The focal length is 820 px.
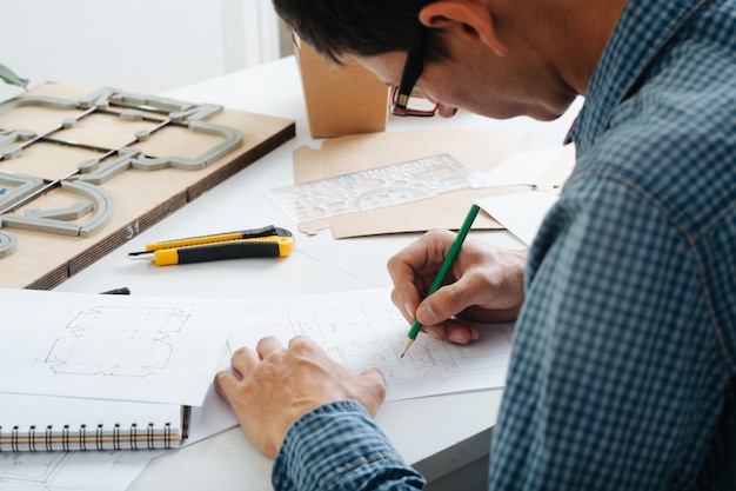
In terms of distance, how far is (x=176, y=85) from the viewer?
113 inches

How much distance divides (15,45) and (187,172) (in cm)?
127

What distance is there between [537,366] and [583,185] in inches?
4.9

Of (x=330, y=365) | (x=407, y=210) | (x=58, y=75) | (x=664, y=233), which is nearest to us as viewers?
(x=664, y=233)

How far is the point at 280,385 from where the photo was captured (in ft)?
2.71

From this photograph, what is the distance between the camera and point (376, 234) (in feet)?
3.88

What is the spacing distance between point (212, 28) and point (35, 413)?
238 centimetres

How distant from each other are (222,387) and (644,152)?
50cm

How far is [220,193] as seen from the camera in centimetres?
130

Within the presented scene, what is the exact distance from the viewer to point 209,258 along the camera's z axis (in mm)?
1097

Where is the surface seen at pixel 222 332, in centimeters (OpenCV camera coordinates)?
(-16, 10, 92)

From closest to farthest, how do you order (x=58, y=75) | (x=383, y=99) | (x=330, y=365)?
1. (x=330, y=365)
2. (x=383, y=99)
3. (x=58, y=75)

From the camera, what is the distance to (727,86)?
0.56 metres

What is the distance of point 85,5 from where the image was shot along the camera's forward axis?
246 cm

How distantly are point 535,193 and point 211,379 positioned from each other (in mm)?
663

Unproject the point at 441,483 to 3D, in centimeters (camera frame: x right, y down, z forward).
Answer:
(8, 25, 86)

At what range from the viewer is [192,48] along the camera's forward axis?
2879 millimetres

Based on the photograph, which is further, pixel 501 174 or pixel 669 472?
pixel 501 174

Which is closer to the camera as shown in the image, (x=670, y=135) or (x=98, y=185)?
(x=670, y=135)

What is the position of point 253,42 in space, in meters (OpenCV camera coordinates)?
(-0.43, -0.76, 3.05)

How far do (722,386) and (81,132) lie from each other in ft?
3.96

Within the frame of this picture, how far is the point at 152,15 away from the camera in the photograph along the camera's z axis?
106 inches

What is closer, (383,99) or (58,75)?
(383,99)
